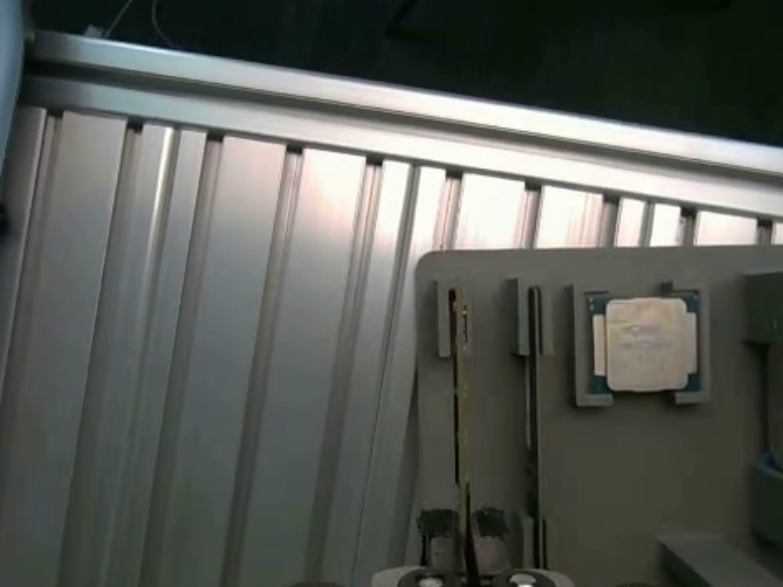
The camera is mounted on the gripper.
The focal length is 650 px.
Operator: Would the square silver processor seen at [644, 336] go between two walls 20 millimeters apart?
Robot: no
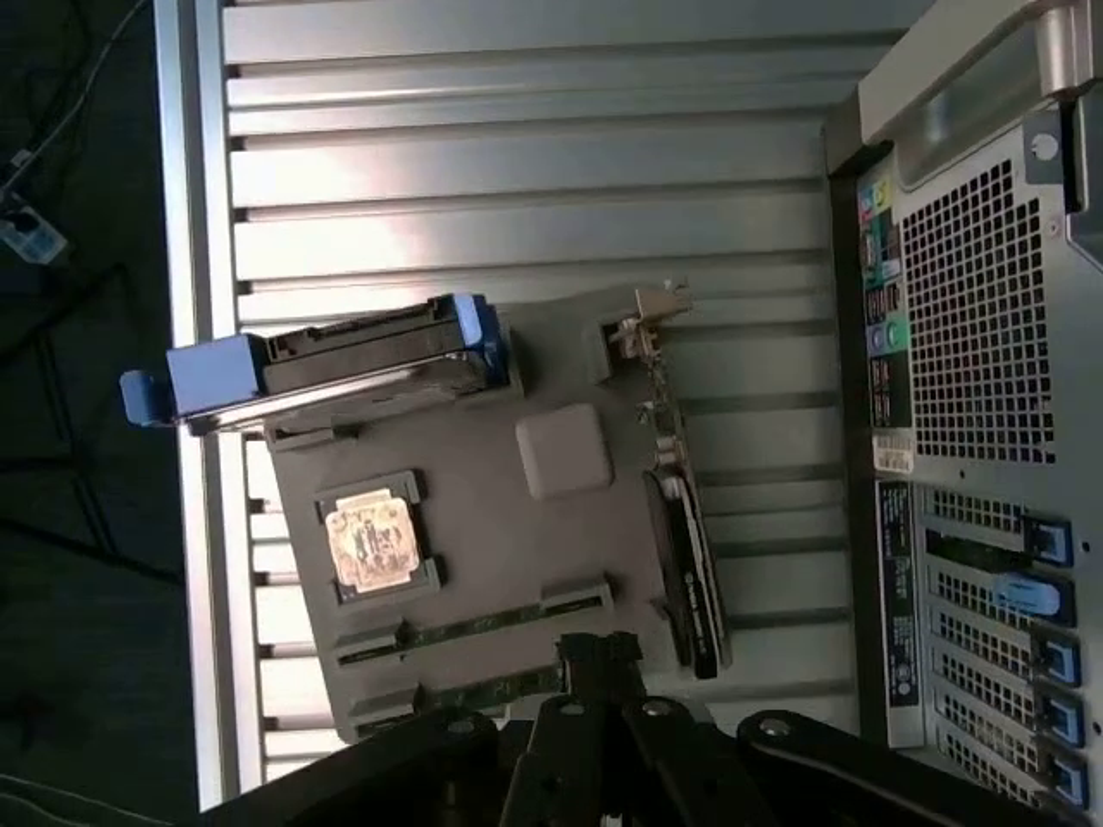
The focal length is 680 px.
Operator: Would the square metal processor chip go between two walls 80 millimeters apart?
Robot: yes
